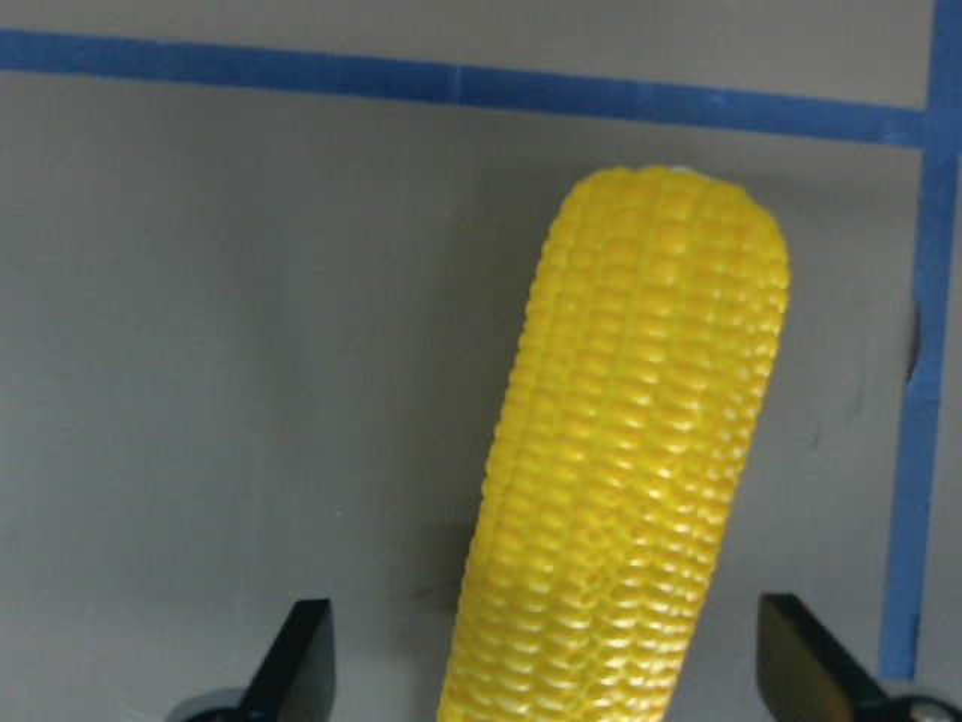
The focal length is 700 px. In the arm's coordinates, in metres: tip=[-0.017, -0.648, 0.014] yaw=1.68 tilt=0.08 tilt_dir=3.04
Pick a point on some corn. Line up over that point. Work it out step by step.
Corn: at (632, 453)
Spot straight below the gripper: (538, 613)
Error right in the picture ≈ 0.014 m
Error up in the picture ≈ 0.043 m
Picture right, in the arm's axes = (cos(yaw), sin(yaw)) = (cos(1.68), sin(1.68)) = (-0.109, 0.994)
Picture up, in the arm's axes = (-sin(yaw), cos(yaw)) = (-0.994, -0.109)
Move = error right × picture right + error up × picture up = 0.014 × (-0.109, 0.994) + 0.043 × (-0.994, -0.109) = (-0.044, 0.009) m
New position = tip + move = (-0.017, -0.648) + (-0.044, 0.009) = (-0.061, -0.639) m
Distance to move = √((-0.044)² + 0.009²) = 0.045 m
Lined up before the move (within 0.02 m)? 0.045 ≥ 0.02, so no
